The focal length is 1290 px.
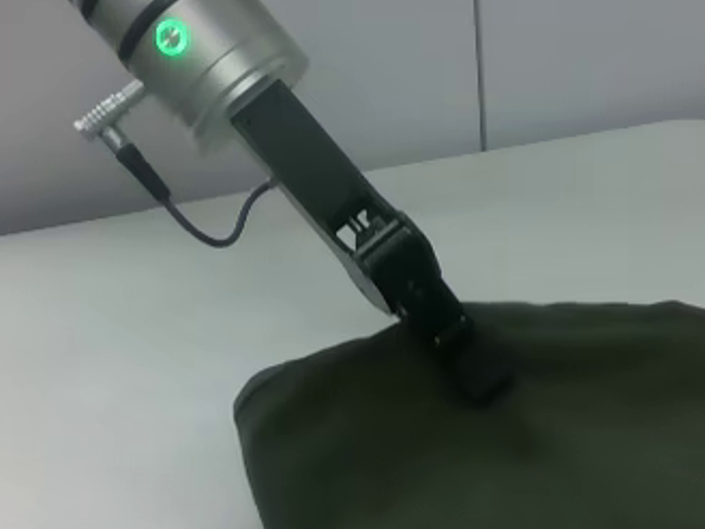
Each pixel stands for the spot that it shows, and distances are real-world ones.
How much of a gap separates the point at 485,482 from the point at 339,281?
0.23 meters

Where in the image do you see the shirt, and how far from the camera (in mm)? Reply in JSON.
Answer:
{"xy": [654, 525], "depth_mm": 461}

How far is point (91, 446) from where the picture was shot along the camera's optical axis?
568 mm

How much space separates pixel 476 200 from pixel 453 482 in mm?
327

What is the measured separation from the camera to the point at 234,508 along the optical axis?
51.3cm

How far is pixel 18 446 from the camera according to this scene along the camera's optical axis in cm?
57.4

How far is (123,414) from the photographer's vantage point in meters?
0.59

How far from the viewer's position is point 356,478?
510 mm

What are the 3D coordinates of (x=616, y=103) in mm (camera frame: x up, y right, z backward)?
(112, 183, -903)

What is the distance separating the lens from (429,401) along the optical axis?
558mm

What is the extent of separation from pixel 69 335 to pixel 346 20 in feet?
0.95

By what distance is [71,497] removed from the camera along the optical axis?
531mm

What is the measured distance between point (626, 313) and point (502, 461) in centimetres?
13.8

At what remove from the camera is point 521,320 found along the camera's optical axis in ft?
2.04

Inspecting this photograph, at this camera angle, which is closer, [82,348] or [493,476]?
[493,476]

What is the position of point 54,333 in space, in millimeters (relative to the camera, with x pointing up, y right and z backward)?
(-36, -156, -681)

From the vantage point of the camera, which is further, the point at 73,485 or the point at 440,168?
the point at 440,168

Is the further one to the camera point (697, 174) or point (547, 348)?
point (697, 174)
